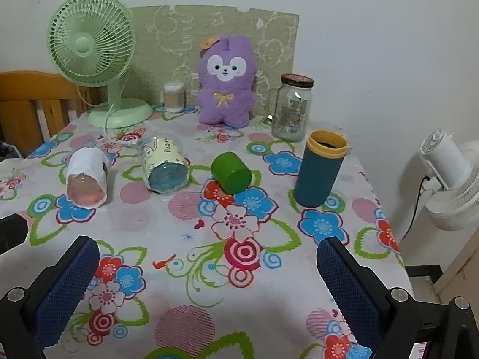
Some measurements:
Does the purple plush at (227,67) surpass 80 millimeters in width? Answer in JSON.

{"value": true}

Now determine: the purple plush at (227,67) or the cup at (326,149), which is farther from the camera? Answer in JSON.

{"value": "purple plush"}

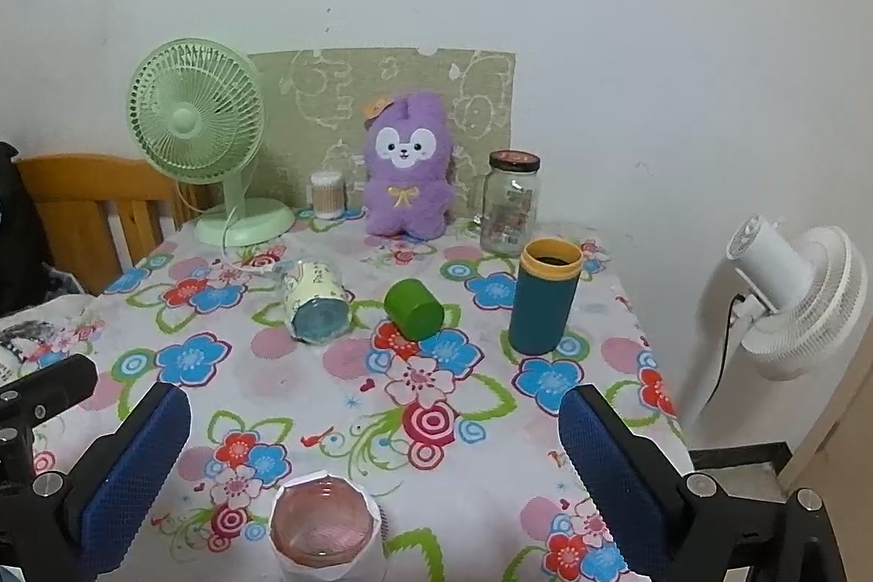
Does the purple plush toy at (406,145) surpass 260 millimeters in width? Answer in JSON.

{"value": false}

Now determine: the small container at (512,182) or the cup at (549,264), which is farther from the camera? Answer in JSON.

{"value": "small container"}

